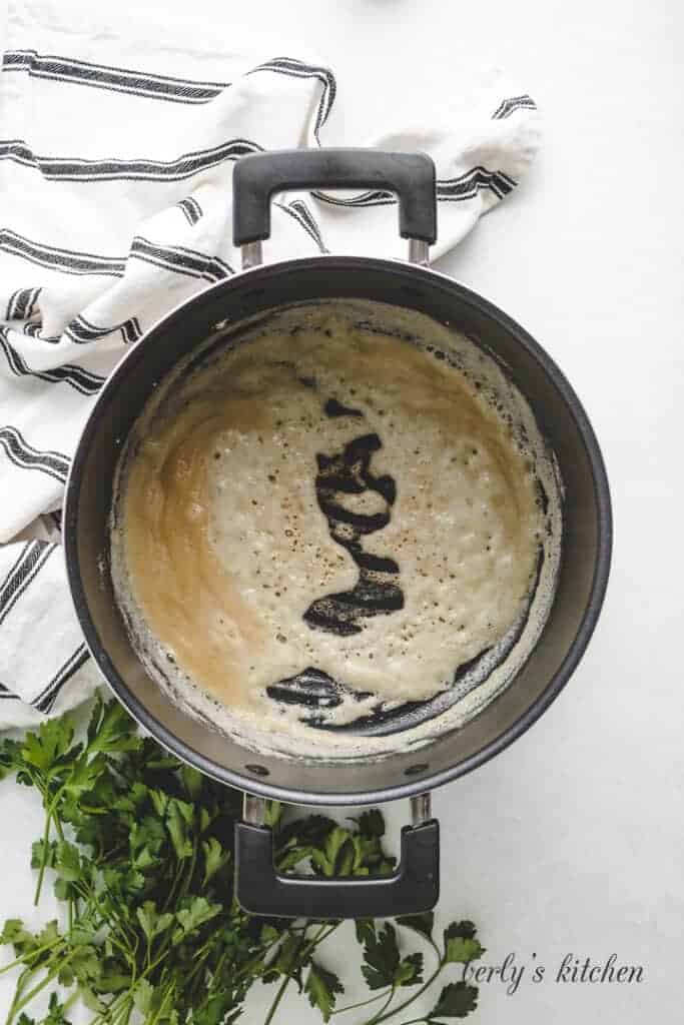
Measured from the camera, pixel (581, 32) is 83 cm away.
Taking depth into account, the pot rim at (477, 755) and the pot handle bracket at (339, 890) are 9 cm apart.
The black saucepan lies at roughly 73 cm from the camera.
